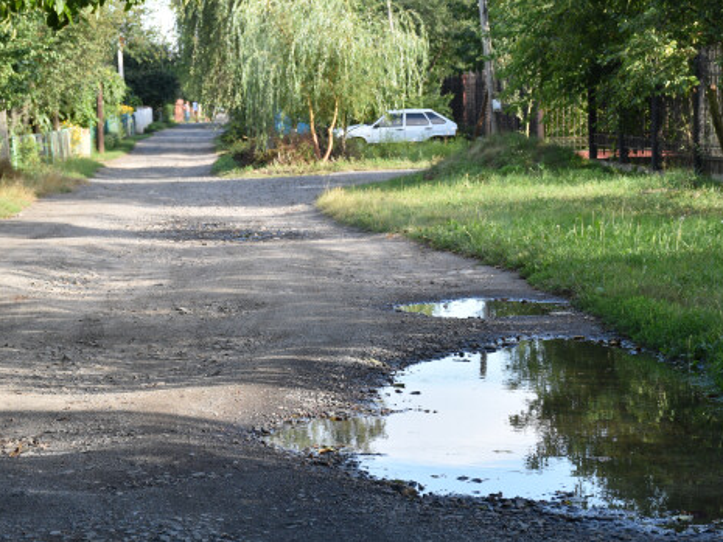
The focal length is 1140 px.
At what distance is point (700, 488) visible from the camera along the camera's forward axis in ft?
18.4

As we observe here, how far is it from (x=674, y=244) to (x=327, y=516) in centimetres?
912

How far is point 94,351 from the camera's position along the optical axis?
8880 mm

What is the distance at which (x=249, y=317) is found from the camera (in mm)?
10219

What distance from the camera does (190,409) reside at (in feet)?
22.6

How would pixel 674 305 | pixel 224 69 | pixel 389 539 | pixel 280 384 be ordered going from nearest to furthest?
pixel 389 539 < pixel 280 384 < pixel 674 305 < pixel 224 69

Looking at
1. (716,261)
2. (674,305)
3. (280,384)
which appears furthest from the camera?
(716,261)

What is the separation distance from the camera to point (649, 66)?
1518 cm

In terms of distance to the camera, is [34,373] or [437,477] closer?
[437,477]

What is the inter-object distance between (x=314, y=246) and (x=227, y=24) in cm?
2052

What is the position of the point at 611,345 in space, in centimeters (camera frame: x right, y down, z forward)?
(196, 59, 906)

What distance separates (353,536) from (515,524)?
0.73 m

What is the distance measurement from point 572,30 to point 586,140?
7.78m

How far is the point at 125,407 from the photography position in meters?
6.99

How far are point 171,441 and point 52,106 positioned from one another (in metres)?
26.1

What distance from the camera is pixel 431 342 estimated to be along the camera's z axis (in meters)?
9.14

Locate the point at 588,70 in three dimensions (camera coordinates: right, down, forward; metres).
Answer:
(4.60, -4.08, 23.48)

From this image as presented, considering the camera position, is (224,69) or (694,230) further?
(224,69)

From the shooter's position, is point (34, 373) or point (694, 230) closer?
point (34, 373)

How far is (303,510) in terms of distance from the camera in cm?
513

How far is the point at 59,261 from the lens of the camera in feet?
48.3

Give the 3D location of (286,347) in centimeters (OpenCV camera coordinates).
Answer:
(-58, 59, 880)

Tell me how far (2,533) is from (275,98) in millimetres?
28331
